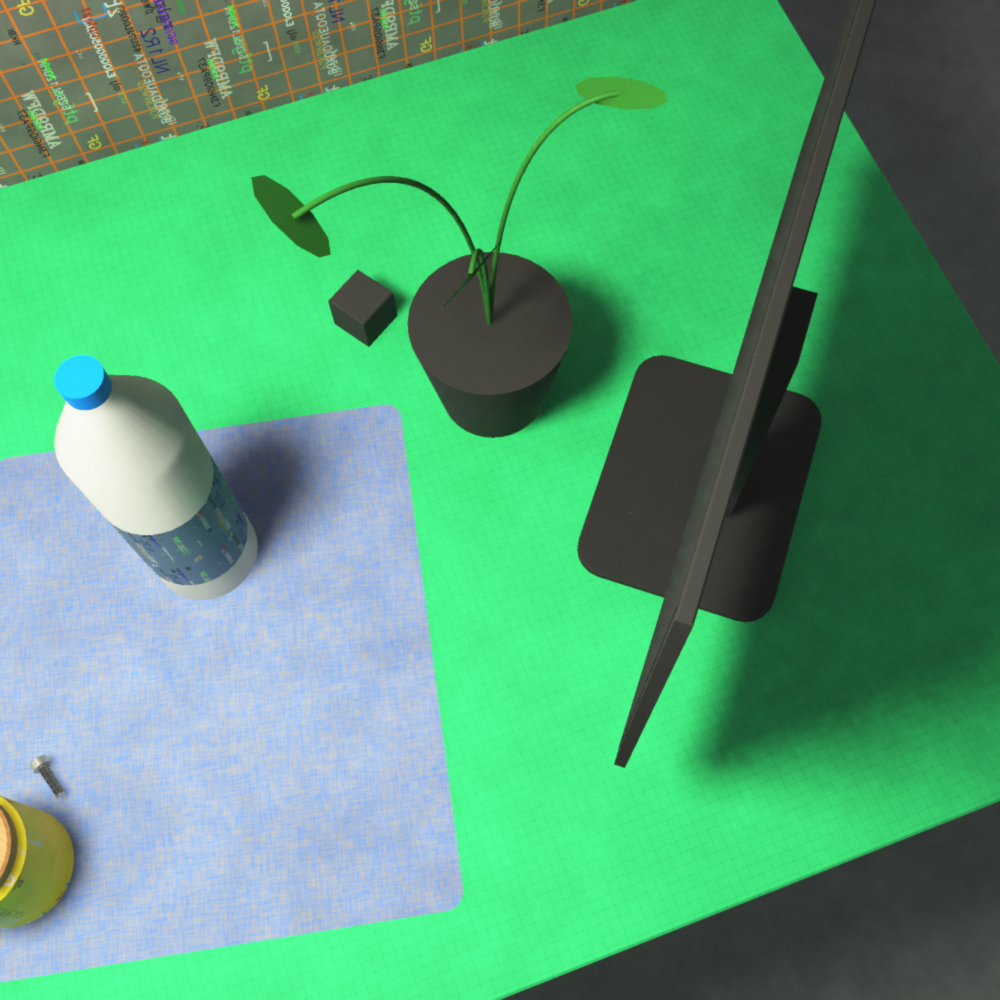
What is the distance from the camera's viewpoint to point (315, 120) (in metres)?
1.17

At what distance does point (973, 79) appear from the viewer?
7.744ft

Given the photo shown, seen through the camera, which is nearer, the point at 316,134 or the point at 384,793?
the point at 384,793

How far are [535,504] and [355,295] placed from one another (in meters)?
0.25

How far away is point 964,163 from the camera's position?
7.485 feet

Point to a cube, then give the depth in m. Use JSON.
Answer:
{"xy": [363, 308], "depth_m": 1.040}

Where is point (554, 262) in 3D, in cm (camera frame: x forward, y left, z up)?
(110.5, -5.2, 22.5)

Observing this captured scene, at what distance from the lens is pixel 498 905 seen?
88.5 cm

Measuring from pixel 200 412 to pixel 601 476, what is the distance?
0.36 m

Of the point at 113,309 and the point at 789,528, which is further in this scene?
the point at 113,309

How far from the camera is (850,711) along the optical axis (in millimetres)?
937

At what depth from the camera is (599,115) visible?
117.0 cm

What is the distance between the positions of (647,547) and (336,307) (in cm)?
35.0

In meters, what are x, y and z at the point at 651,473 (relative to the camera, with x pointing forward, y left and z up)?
(1.009, -0.131, 0.023)

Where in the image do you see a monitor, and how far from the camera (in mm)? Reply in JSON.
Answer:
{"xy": [684, 427], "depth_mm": 1025}

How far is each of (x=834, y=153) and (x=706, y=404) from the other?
31.7cm

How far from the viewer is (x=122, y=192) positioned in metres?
1.14

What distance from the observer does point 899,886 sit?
1.77 metres

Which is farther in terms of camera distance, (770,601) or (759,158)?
(759,158)
